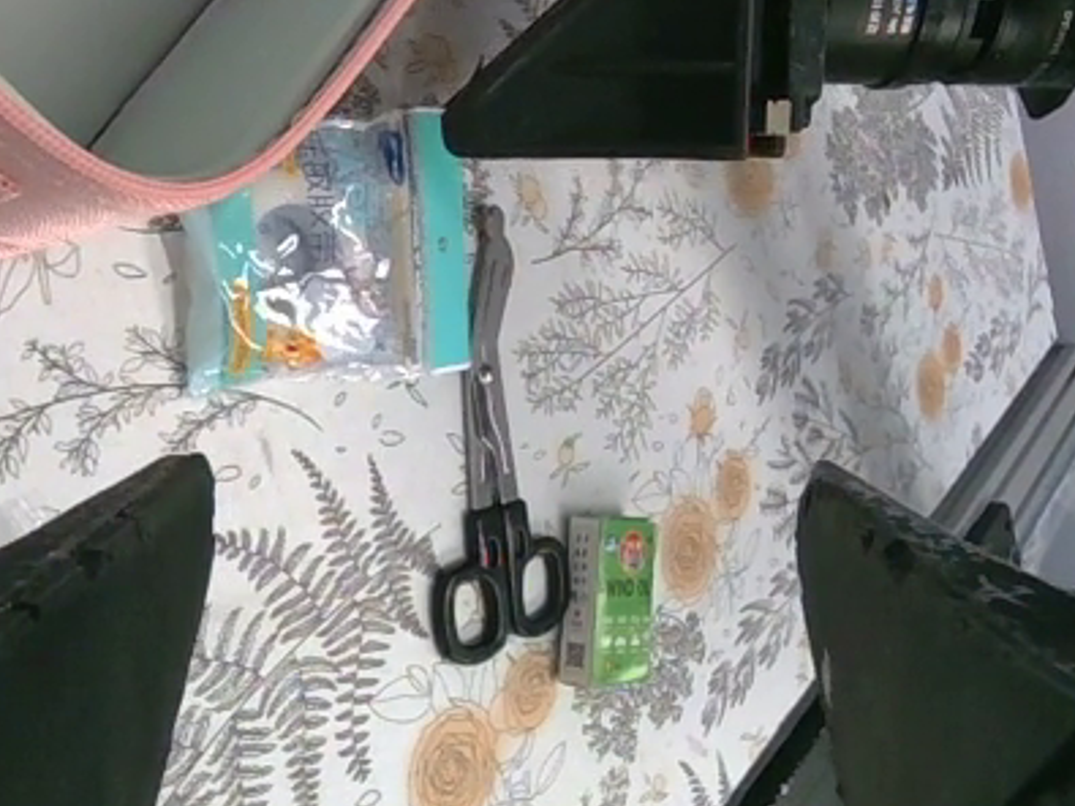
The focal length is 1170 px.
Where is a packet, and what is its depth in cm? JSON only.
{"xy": [325, 254], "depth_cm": 31.9}
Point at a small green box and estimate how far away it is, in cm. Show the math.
Position in the image: (613, 543)
Edges: (603, 684), (612, 518)
Apparent size = √((612 - 603)² + (684 - 518)²) = 166 px
Actual size ≈ 5.7 cm
Distance = focal length · actual size / apparent size = 1170 · 5.7 / 166 = 40.2 cm
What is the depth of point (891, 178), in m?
0.637
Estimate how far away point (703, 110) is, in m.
0.315
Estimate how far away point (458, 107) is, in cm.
31.5
